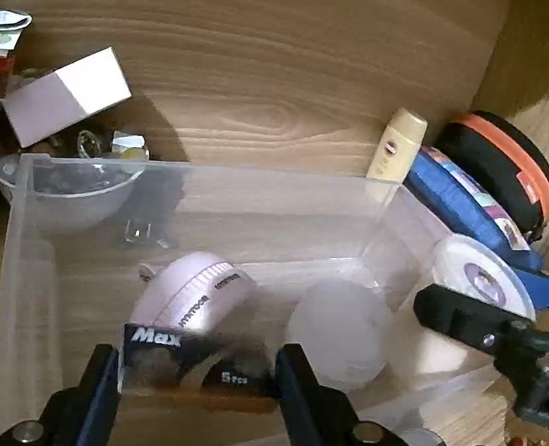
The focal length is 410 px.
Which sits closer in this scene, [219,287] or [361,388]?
[219,287]

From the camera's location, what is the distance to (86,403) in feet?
0.25

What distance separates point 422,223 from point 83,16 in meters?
0.28

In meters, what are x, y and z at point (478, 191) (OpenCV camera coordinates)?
(0.212, -0.035, 0.380)

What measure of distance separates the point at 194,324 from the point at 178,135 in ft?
0.72

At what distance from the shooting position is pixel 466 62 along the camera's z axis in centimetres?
42.5

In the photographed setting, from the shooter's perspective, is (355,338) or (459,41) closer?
(355,338)

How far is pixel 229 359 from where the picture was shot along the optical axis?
0.11 m

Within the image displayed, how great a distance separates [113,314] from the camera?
0.21 meters

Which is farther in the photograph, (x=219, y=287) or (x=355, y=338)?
(x=355, y=338)

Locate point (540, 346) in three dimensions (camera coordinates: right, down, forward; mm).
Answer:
(98, 40, 118)

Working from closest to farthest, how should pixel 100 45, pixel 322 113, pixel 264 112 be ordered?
1. pixel 100 45
2. pixel 264 112
3. pixel 322 113

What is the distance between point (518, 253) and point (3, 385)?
0.40m

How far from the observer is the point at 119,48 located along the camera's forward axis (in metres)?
0.26

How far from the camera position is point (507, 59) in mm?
415

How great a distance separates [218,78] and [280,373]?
265 millimetres

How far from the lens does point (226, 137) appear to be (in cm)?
35.4

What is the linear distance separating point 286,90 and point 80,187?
21.6 centimetres

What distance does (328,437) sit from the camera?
3.02 inches

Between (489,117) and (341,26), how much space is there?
0.664 ft

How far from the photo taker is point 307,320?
0.700 ft

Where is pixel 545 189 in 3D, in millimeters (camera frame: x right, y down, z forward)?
(286, -40, 355)

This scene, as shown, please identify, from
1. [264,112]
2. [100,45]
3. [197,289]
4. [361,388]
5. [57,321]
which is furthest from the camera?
[264,112]
